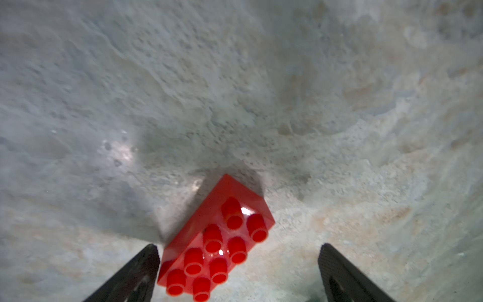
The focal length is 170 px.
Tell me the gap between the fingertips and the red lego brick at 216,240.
24 mm
